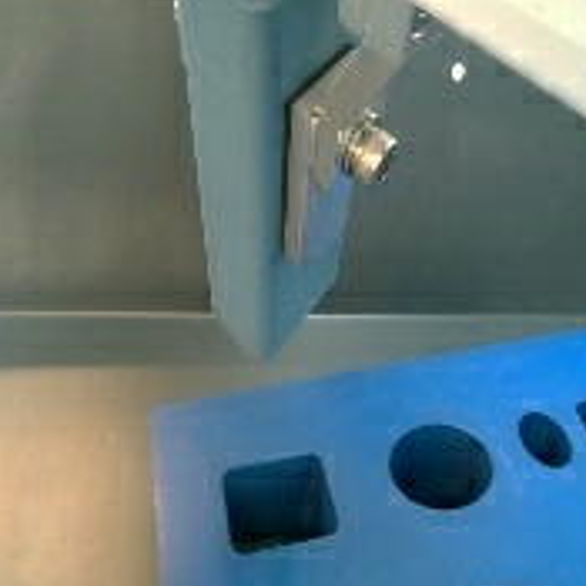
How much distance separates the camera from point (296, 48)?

11.0 centimeters from the camera.

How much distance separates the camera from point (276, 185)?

13.0 centimeters from the camera.

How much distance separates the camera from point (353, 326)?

34.0 centimeters from the camera.

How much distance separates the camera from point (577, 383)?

26.3 centimeters from the camera.

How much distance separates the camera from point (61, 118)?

28.2 centimeters from the camera.

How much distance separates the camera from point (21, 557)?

23.3 centimeters from the camera.

